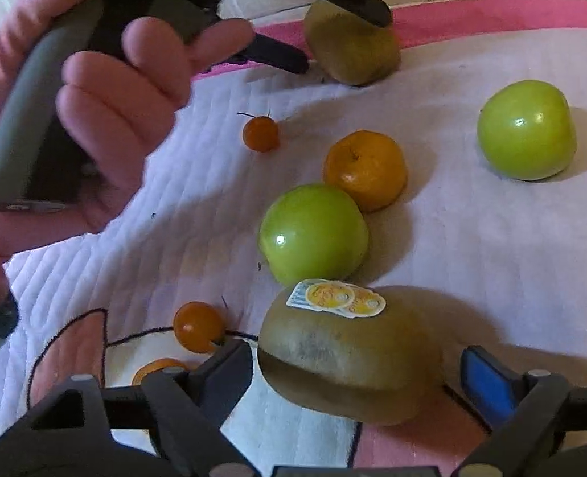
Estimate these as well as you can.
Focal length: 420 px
Depth of the mandarin at (365, 170) from the viewer?
Answer: About 19.6 centimeters from the camera.
How far away from the viewer does the yellow sticker at (333, 297) sit?
Answer: Estimated at 14.2 centimeters.
Depth estimate for the quilted mat at (557, 243), please.
Answer: Maybe 16.6 centimeters.
What is the direct line distance between the point at (82, 134) and the quilted mat at (557, 243)?
Answer: Approximately 20.5 centimeters.
I want to know how far the point at (296, 317) is from the camera.
Answer: 13.7 centimeters from the camera.
How far would I have to move to get from the point at (66, 335) to the mandarin at (365, 170) in a straight line?
Answer: About 20.7 centimeters, straight-line.
does the point at (454, 344) exceed 27 centimeters in distance from the camera
Answer: no
Along the viewing direction, how far away is the point at (44, 296)?
Answer: I'd say 26.4 centimeters.
